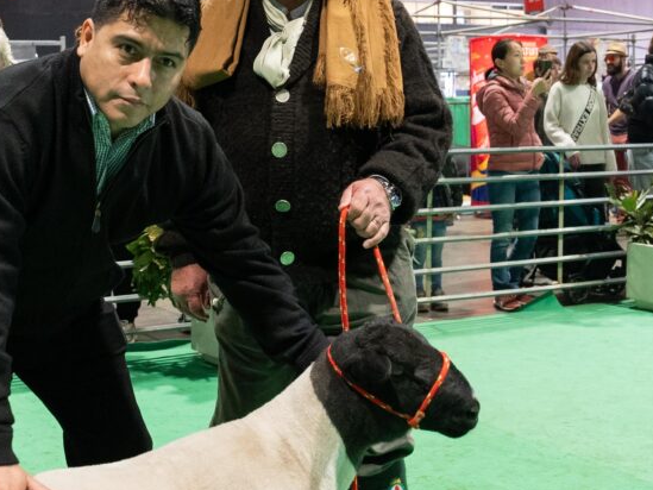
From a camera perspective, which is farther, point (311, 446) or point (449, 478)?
point (449, 478)

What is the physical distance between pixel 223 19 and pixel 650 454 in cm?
246

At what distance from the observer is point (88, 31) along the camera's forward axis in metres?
1.71

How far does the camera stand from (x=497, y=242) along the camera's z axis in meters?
7.20

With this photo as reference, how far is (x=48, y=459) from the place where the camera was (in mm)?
3704

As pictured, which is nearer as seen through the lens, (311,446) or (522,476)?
(311,446)

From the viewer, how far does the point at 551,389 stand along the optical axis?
4.84 metres

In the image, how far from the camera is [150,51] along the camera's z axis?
162 cm

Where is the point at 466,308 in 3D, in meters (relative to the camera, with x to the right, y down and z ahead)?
(0.94, 0.43, 7.08)

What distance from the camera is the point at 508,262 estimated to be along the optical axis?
6.70 metres

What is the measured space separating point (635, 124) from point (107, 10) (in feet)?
21.5

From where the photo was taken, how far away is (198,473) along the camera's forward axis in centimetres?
161

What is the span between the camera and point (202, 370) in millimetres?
5145

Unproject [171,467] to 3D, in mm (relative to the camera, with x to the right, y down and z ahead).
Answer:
(-246, 354, 1614)

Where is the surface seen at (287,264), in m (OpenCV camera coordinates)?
(-0.09, 0.04, 2.32)

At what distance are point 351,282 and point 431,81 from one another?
0.50 meters

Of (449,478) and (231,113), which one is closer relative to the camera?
(231,113)

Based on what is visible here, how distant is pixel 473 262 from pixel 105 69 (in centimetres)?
819

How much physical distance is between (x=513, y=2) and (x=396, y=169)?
2330 centimetres

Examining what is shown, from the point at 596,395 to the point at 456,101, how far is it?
724 centimetres

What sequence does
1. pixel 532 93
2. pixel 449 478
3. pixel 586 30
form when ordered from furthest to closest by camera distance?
pixel 586 30 → pixel 532 93 → pixel 449 478

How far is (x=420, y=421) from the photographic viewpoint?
5.78ft

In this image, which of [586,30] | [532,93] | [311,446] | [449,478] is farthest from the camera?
[586,30]
